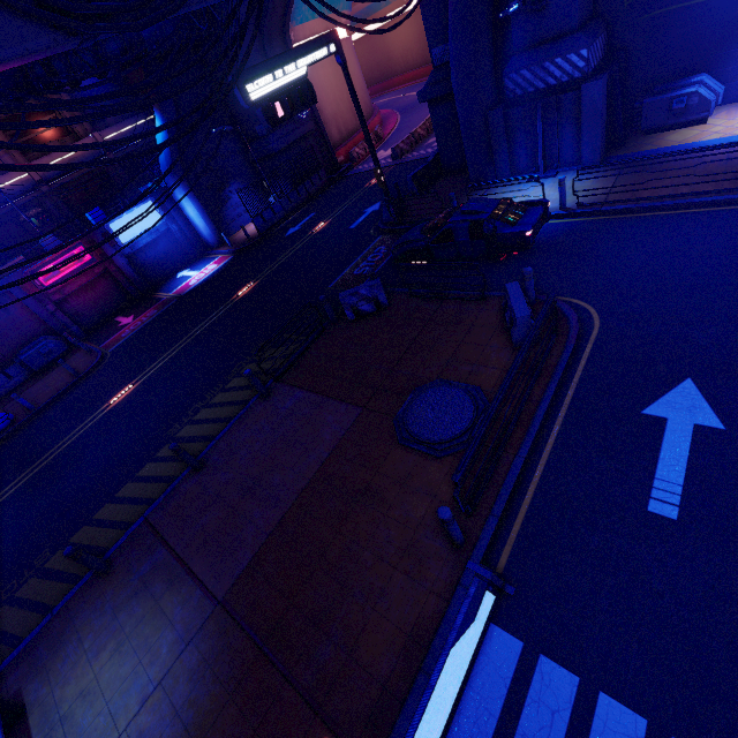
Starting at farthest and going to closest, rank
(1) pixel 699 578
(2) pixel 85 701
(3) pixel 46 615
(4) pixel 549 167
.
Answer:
(4) pixel 549 167, (3) pixel 46 615, (2) pixel 85 701, (1) pixel 699 578

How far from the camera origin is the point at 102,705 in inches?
255

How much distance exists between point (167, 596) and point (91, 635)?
5.78ft

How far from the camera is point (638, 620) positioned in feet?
16.0

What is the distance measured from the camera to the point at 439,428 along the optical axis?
7.91m

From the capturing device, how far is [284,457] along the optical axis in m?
9.17

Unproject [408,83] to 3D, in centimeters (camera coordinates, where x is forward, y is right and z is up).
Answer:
(5597, 603, 4329)

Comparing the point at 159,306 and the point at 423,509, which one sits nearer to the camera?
the point at 423,509

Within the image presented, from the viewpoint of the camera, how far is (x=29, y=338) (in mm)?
21703

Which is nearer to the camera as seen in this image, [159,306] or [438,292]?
[438,292]

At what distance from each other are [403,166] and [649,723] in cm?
2709

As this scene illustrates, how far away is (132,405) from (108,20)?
1202cm

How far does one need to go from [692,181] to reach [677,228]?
94.5 inches

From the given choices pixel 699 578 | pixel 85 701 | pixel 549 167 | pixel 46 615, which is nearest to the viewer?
pixel 699 578

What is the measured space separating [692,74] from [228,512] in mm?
21495

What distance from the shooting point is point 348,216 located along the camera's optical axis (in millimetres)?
21500

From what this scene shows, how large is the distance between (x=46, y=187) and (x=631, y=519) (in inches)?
1386

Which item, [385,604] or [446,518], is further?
[385,604]

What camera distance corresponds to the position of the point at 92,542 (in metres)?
9.82

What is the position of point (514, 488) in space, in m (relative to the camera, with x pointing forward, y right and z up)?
(6.67, 2.64, -2.16)

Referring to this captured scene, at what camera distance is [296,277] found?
17766mm

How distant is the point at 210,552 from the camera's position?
7945 millimetres

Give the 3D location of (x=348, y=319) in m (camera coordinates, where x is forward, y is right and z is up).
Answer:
(12.74, -0.70, 1.69)
